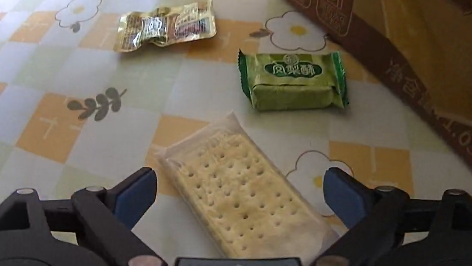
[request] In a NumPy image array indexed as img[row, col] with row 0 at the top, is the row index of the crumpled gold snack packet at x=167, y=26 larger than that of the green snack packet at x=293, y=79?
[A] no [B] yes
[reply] A
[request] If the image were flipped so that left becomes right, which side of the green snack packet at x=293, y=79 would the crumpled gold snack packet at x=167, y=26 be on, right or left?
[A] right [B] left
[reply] A
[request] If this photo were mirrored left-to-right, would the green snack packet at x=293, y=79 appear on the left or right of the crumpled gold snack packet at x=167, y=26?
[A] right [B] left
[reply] B
